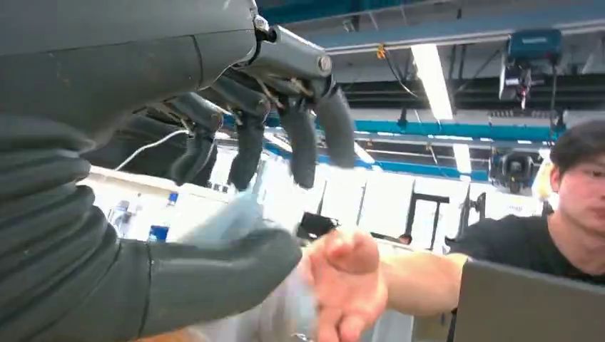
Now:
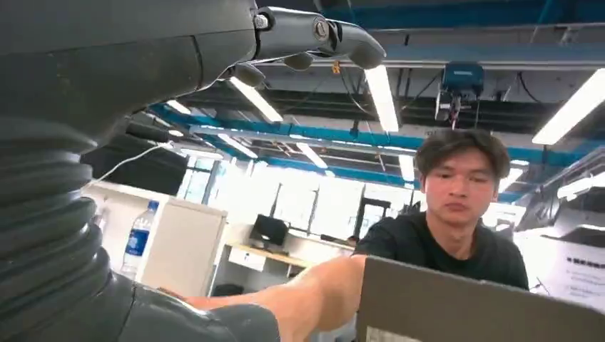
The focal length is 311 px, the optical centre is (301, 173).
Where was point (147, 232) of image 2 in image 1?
[168, 230]
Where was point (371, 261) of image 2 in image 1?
[478, 268]
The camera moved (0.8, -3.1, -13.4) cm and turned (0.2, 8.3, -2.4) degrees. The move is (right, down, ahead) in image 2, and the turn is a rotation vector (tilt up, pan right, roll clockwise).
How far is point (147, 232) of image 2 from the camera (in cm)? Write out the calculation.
Match in image 1: (168, 230)
Lens distortion: small
With the camera's turn undone = (168, 230) rotated by (-0.2, -8.3, 2.4) degrees = (108, 229)
Disparity in x = 108 - 147 = -39 px
Pixels from centre = 108 - 301 = -193 px
Depth = (focal length * move right - pixels from centre * move ahead) / disparity = (311 * 0.8 - (-193) * (-13.4)) / (-39) = (248.8 - 2586.2) / (-39) = -2337.4 / (-39) = 59.9 cm
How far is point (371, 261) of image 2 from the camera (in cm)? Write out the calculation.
Match in image 1: (478, 268)
Lens distortion: small
With the camera's turn undone = (478, 268) rotated by (-0.2, -8.3, 2.4) degrees = (419, 269)
Disparity in x = 419 - 371 = 48 px
Pixels from centre = 419 - 301 = 118 px
Depth = (focal length * move right - pixels from centre * move ahead) / disparity = (311 * 0.8 - 118 * (-13.4)) / 48 = (248.8 - (-1581.2)) / 48 = 1830 / 48 = 38.1 cm
